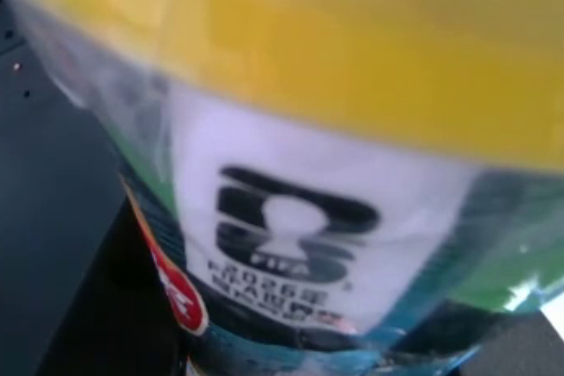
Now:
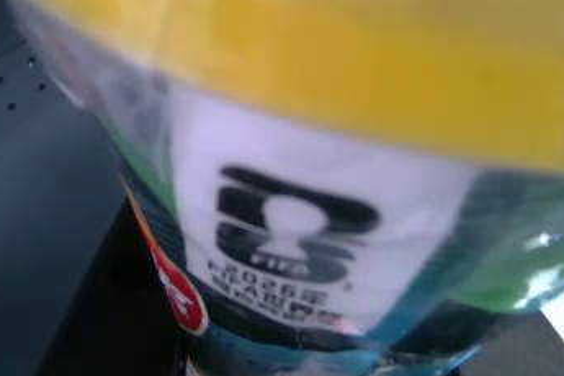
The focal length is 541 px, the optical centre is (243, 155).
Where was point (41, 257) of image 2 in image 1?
[50, 247]
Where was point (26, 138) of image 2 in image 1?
[39, 127]
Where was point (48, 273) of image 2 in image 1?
[56, 263]
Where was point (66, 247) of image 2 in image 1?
[75, 238]
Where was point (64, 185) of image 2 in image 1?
[75, 177]
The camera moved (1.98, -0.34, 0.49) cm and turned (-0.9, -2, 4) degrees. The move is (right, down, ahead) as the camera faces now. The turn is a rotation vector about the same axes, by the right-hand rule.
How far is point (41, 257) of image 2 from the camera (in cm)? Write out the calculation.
Same point in image 1: (50, 247)
Lens distortion: small
Corrected for the turn = (50, 247) rotated by (0.9, 2, -4) degrees = (78, 250)
Disparity in x = 78 - 41 = 37 px
Pixels from centre = 78 - 243 = -165 px
Depth = (focal length · move right - pixels from centre · move ahead) / disparity = (541 · 1.98 - (-165) · 0.49) / 37 = (1071.18 - (-80.85)) / 37 = 1152.03 / 37 = 31.1 cm
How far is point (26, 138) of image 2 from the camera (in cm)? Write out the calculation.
Same point in image 1: (39, 127)
Lens distortion: small
Corrected for the turn = (39, 127) rotated by (0.9, 2, -4) degrees = (58, 132)
Disparity in x = 58 - 26 = 32 px
Pixels from centre = 58 - 243 = -185 px
Depth = (focal length · move right - pixels from centre · move ahead) / disparity = (541 · 1.98 - (-185) · 0.49) / 32 = (1071.18 - (-90.65)) / 32 = 1161.83 / 32 = 36.3 cm
